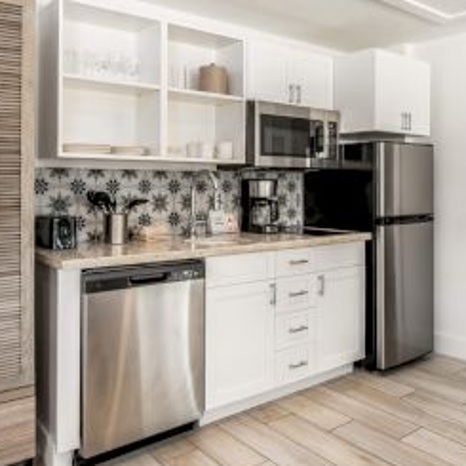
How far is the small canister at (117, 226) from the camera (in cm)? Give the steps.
Opposite edges: (116, 211), (116, 245)
Real size ≈ 18.1 cm
Size in pixels = 245 − 211 = 34 px
Focal length ≈ 510 px
Depth = focal length × real size ÷ size in pixels = 510 × 18.1 ÷ 34 = 271.5 cm
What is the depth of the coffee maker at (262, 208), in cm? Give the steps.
Opposite edges: (259, 177), (259, 233)
Real size ≈ 39.0 cm
Size in pixels = 233 − 177 = 56 px
Depth = focal length × real size ÷ size in pixels = 510 × 39.0 ÷ 56 = 355.2 cm
